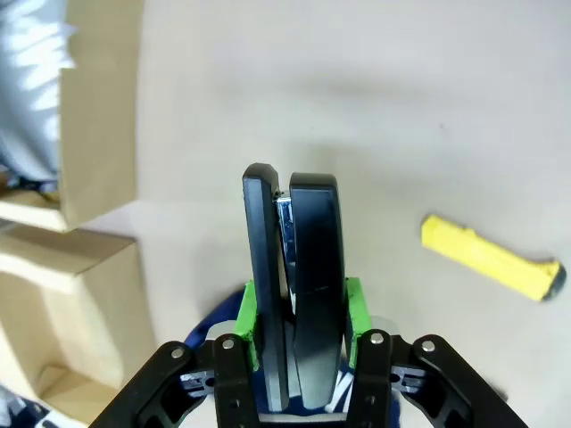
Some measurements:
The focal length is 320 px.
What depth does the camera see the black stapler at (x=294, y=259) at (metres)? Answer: 0.124 metres
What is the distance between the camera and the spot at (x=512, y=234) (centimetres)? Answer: 20.8 centimetres
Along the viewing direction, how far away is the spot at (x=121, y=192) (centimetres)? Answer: 23.6 centimetres
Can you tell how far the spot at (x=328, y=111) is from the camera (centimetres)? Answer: 20.9 centimetres
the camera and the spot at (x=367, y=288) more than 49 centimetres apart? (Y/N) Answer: N
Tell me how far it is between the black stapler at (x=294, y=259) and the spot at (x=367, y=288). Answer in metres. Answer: 0.141 metres
